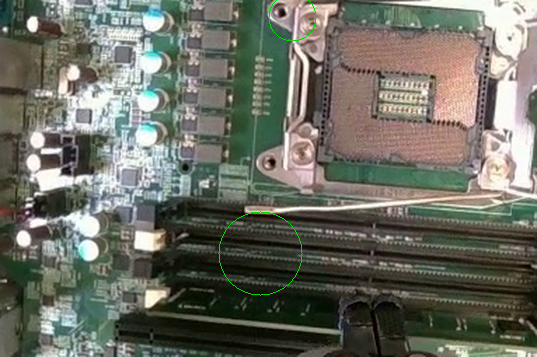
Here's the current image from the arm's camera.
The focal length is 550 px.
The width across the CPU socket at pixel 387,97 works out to 60 mm.
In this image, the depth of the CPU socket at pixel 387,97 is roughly 200 mm.
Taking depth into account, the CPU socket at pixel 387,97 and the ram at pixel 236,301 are 91 mm apart.
